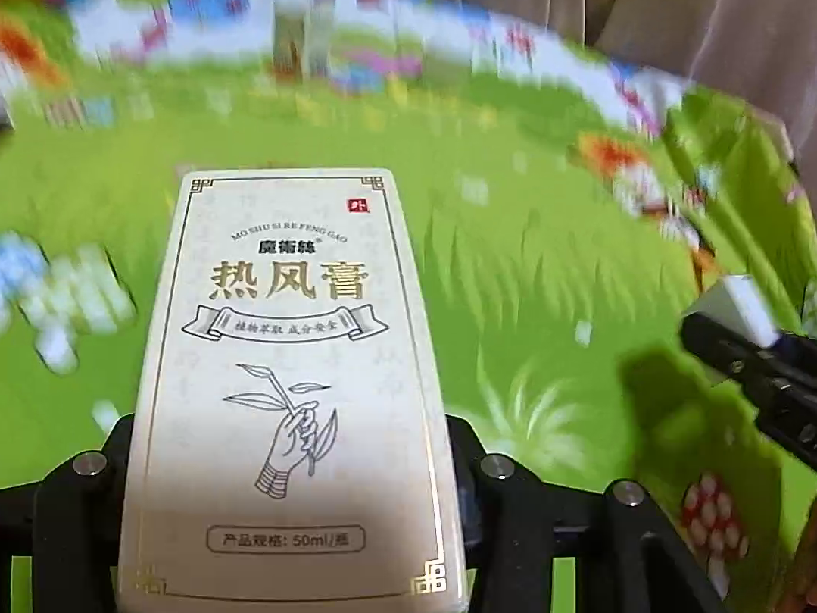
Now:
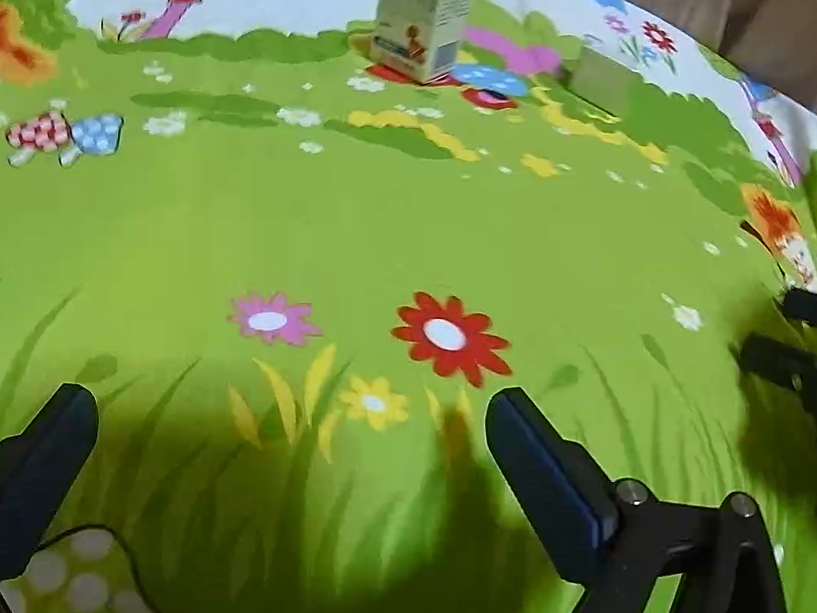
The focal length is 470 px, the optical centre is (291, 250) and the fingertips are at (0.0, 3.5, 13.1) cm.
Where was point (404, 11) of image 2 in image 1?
[286, 35]
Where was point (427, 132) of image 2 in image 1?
[297, 108]
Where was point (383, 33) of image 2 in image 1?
[277, 53]
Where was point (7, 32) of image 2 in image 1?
[38, 54]
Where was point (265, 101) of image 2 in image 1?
[201, 96]
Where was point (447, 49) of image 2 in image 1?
[317, 58]
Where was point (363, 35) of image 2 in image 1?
[268, 59]
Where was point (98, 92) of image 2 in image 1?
[99, 88]
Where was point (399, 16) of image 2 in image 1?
[284, 39]
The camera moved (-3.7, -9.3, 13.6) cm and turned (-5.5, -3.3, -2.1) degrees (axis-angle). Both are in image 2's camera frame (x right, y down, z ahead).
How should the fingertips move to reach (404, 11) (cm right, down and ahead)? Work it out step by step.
In image 1: (286, 35)
Lens distortion: too large to triangulate
Depth ≈ 23.1 cm
Right of the camera ≈ 6.3 cm
Down from the camera ≈ -13.3 cm
Offset = (right, down, depth) - fingertips = (6.3, -13.3, 23.1) - (0.0, 3.5, 13.1) = (6.3, -16.8, 10.0) cm
Would the fingertips close on that exact spot? no
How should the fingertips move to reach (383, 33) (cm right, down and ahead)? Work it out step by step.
In image 1: (277, 53)
Lens distortion: too large to triangulate
Depth ≈ 25.0 cm
Right of the camera ≈ 5.4 cm
Down from the camera ≈ -12.7 cm
Offset = (right, down, depth) - fingertips = (5.4, -12.7, 25.0) - (0.0, 3.5, 13.1) = (5.4, -16.2, 11.9) cm
Would the fingertips close on that exact spot? no
